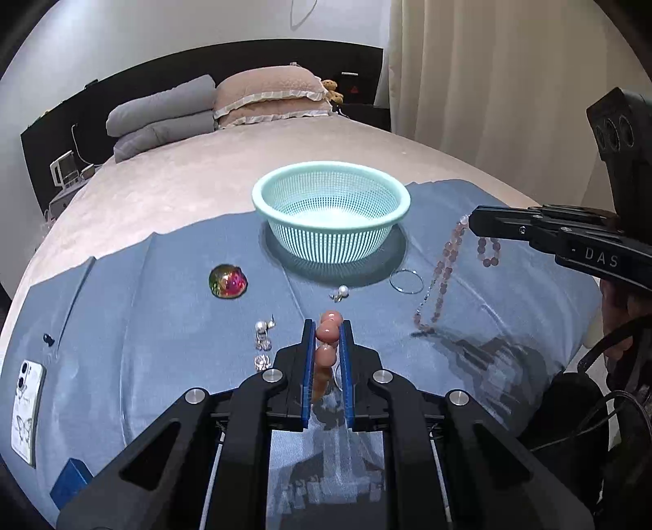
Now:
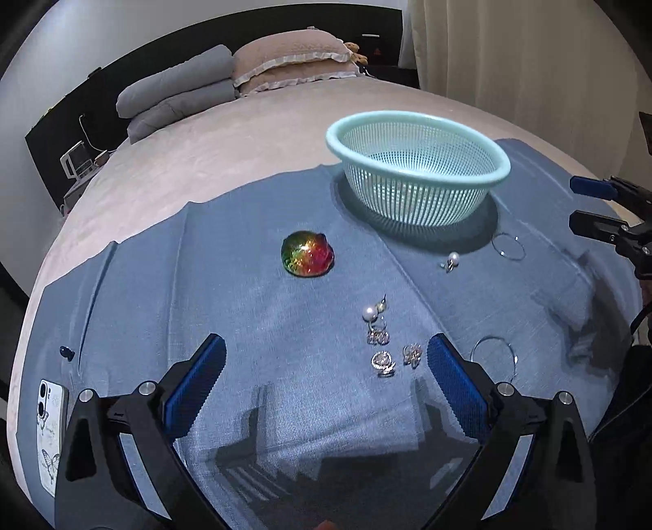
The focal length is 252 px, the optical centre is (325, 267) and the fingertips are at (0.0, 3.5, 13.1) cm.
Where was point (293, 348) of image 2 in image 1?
[205, 348]
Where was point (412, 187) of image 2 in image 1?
[307, 234]
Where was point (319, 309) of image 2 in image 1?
[228, 322]
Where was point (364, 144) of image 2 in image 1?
[286, 194]
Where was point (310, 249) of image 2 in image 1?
[228, 278]
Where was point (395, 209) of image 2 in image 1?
[300, 250]
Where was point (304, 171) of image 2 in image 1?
[244, 214]
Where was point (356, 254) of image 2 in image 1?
[264, 284]
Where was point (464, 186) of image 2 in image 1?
[357, 230]
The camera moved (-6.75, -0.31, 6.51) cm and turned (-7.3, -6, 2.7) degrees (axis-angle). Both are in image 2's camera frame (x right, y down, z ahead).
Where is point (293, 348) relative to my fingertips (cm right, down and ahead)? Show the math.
Match in image 1: (205, 348)
Lens distortion: too large to triangulate
Depth ≈ 16.9 cm
Right of the camera ≈ -2.2 cm
Down from the camera ≈ 5.7 cm
Offset = (right, down, depth) − fingertips = (-2.2, 5.7, 16.9) − (0.0, 3.5, 13.1) = (-2.2, 2.2, 3.8) cm
Is that point where the fingertips would close? no
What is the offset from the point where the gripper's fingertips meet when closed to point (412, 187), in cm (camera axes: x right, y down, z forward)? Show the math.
Match in image 1: (307, 234)
Lens distortion: too large to triangulate
Depth ≈ 18.3 cm
Right of the camera ≈ 6.8 cm
Down from the camera ≈ -6.2 cm
Offset = (right, down, depth) − fingertips = (6.8, -6.2, 18.3) − (0.0, 3.5, 13.1) = (6.8, -9.7, 5.2) cm
Is that point where the fingertips would close? no
